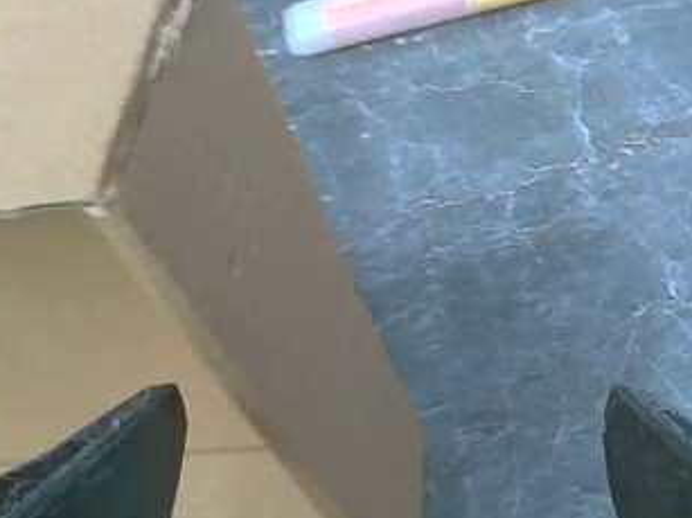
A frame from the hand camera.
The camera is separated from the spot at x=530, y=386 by 27.8 cm.
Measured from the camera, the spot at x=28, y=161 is 12.6 cm away.
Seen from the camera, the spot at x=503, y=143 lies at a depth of 31.9 cm.
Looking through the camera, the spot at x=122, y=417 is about 12.8 cm away.
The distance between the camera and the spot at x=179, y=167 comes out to 13.6 cm.
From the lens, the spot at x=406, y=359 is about 29.3 cm away.
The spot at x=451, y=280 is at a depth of 30.1 cm.
